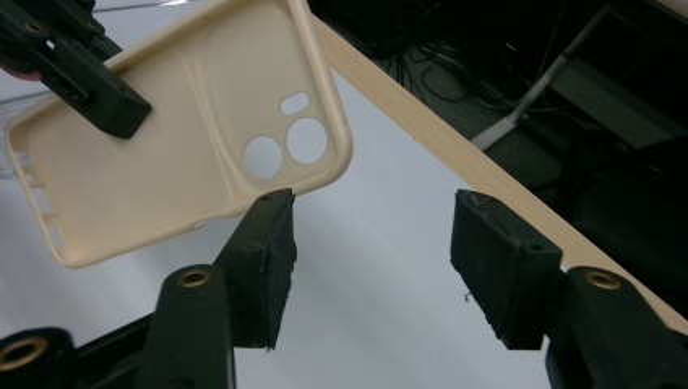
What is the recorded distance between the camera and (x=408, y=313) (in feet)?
0.993

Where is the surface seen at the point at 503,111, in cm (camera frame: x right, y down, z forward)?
(75.9, -39.3, 166.1)

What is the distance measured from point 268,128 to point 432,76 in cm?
170.6

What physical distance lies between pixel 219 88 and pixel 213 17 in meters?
0.027

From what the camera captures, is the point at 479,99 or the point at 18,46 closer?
the point at 18,46

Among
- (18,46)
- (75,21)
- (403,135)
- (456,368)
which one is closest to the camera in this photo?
(18,46)

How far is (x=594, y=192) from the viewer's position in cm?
81.1

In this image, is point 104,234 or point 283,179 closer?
point 283,179

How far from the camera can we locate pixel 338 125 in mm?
128

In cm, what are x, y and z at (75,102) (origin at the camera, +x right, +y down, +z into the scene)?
(-11.1, -3.8, 14.5)

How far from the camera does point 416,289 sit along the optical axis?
1.044 feet

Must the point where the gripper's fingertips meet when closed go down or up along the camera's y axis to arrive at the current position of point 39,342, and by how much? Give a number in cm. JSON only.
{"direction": "down", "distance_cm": 1.7}

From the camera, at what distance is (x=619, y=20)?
124.7 centimetres

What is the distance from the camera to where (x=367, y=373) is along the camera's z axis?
0.266 metres

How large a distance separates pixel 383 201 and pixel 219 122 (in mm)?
243

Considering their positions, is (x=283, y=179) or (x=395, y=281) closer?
(x=283, y=179)

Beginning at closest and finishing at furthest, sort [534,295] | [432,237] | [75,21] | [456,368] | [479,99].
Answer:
[534,295]
[75,21]
[456,368]
[432,237]
[479,99]

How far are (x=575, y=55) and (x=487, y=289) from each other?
1.609 meters

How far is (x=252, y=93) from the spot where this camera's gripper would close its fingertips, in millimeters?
72

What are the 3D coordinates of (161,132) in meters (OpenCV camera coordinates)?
(-0.081, -0.027, 0.156)

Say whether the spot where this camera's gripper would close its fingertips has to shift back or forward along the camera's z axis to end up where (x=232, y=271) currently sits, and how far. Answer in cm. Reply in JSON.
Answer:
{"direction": "back", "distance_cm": 4.4}

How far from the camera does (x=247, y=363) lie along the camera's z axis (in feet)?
0.822

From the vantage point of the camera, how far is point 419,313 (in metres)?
0.305

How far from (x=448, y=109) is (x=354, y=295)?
143.2 cm

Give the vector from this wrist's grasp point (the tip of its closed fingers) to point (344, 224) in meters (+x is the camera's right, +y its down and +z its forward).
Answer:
(-0.007, 0.023, 0.228)

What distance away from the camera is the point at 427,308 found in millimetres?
310

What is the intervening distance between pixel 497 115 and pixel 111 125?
1.732 meters
